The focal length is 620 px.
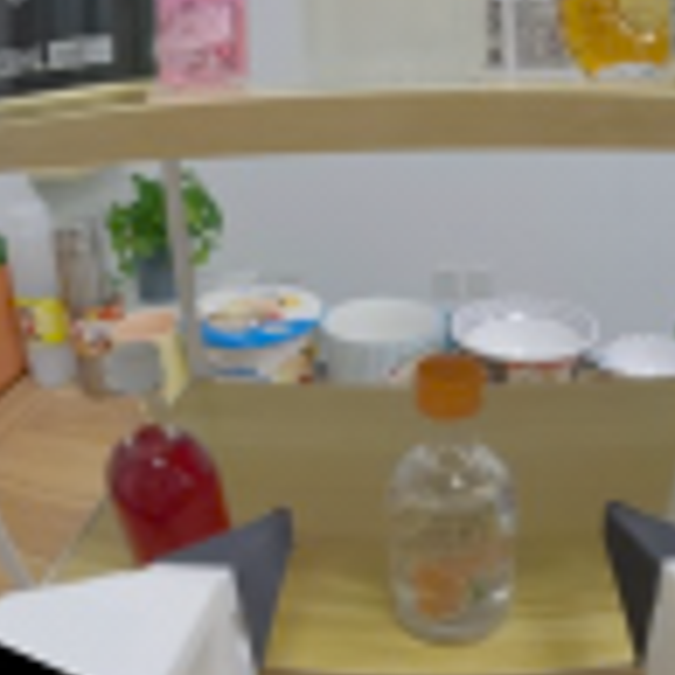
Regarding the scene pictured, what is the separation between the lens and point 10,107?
128mm

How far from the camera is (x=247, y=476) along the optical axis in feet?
0.92

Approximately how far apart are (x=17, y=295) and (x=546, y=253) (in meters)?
1.72

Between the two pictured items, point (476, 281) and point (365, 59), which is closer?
point (365, 59)

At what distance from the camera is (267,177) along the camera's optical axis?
2.01 m

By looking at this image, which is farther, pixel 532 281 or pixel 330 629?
pixel 532 281

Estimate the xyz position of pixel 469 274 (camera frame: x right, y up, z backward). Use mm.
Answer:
(448, 208, -2031)

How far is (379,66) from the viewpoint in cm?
12.0

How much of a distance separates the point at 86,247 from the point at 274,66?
1458 mm

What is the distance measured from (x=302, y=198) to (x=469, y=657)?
1932 millimetres

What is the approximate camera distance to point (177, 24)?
0.22 meters

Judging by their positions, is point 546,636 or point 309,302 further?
point 309,302

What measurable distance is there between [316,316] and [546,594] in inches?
16.68

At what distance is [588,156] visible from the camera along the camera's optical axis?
5.901 ft

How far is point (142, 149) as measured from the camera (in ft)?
0.38

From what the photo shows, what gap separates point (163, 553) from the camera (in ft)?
0.61

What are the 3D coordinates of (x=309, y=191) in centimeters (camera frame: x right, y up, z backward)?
(-10.0, 48.5, -200.3)

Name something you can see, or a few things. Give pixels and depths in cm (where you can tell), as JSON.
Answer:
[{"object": "small clear bottle", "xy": [448, 539]}, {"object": "red bottle", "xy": [163, 483], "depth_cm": 18.0}]
